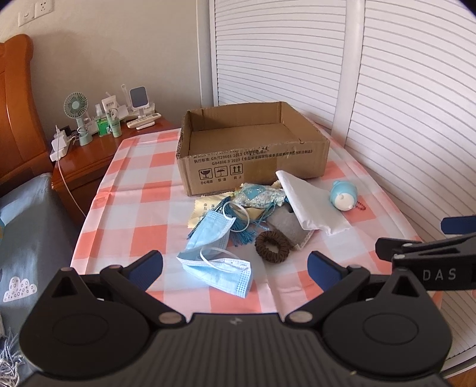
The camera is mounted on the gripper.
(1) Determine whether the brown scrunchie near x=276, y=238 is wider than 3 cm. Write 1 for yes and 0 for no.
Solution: 1
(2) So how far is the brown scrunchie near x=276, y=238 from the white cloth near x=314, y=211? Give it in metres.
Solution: ~0.064 m
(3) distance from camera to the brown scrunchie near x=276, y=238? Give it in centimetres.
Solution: ~28.2 cm
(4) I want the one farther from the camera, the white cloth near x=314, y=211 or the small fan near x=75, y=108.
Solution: the small fan
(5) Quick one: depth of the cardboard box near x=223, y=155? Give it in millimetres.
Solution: ~324 mm
